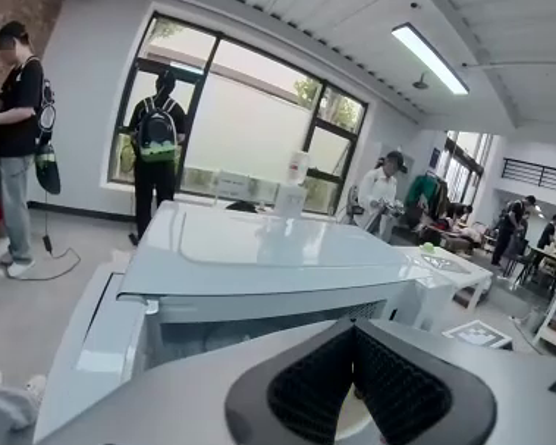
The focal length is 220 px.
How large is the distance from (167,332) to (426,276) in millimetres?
426

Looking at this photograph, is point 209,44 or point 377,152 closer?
point 209,44

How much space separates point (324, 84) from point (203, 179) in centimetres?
234.2

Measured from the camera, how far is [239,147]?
10.462ft

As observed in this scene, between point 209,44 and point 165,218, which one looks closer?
point 165,218

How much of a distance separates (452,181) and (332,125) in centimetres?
321.5

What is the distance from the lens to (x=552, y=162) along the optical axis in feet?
8.63

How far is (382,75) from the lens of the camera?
2.77m

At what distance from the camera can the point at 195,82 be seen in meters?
2.69

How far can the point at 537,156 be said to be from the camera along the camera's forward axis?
2.98m

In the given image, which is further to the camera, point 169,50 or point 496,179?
point 496,179

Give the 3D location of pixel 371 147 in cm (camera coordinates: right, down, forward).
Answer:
(145.6, -122.1, 321.2)

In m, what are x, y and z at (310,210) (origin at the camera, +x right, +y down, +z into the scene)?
(0.565, -0.208, 3.965)

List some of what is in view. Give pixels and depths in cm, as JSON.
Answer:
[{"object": "microwave", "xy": [250, 259], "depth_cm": 26.8}]

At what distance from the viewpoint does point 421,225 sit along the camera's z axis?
152.94 inches

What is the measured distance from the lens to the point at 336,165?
3.77 m

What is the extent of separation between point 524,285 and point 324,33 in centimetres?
520.9

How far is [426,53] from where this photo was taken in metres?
1.38
